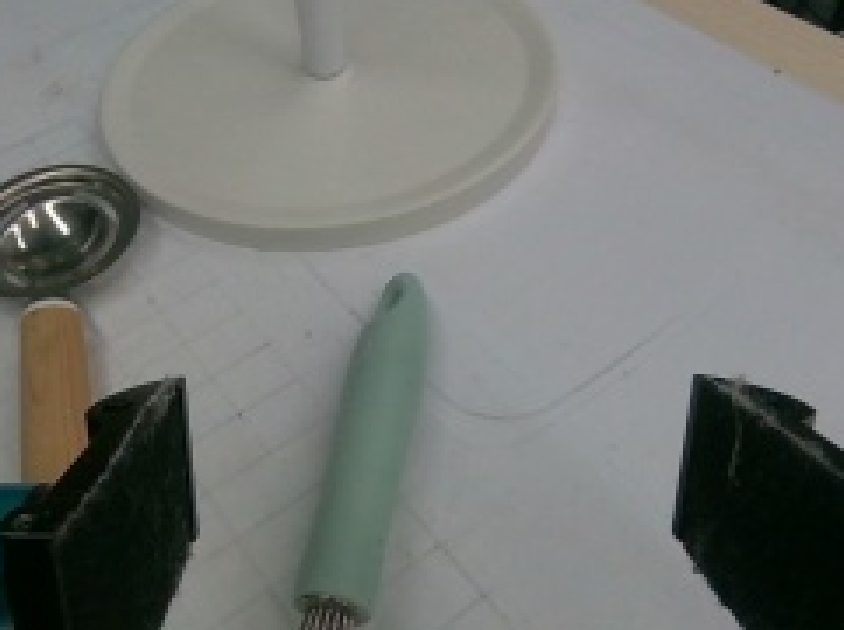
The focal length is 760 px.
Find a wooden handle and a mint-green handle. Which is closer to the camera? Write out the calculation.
Wooden handle: pixel (54, 386), depth: about 24.6 cm
Mint-green handle: pixel (369, 456), depth: about 22.0 cm
Compare the depths: 22.0 < 24.6
Answer: mint-green handle
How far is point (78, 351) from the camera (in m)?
0.260
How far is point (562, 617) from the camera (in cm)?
21.0
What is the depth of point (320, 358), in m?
0.268
